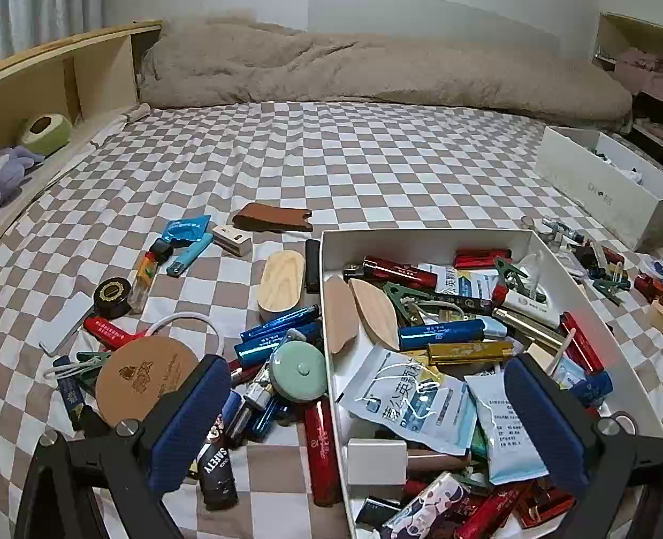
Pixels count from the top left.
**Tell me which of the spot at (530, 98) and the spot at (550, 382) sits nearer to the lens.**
The spot at (550, 382).

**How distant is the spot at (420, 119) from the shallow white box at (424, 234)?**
59.0cm.

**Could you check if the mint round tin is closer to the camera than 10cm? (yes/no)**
No.

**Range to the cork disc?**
21.7cm.

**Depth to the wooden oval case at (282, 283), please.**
33.2cm.

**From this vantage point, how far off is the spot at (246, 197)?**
50.0cm.

